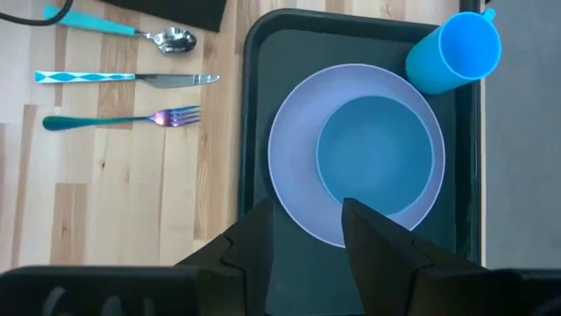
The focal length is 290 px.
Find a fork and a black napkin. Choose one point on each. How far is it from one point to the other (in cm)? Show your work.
Fork: at (172, 118), depth ≈ 38.6 cm
Black napkin: at (203, 20), depth ≈ 39.9 cm
Offset across the image ≈ 14.5 cm
Depth offset = 39.9 - 38.6 = 1.3 cm
Total distance = √(offset across the image² + depth offset²) = √(14.5² + 1.3²) = 14.6 cm
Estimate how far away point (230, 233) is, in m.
0.075
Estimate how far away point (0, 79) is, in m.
0.360
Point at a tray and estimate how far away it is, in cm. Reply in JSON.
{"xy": [301, 40], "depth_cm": 41.5}
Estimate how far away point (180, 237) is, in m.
0.382
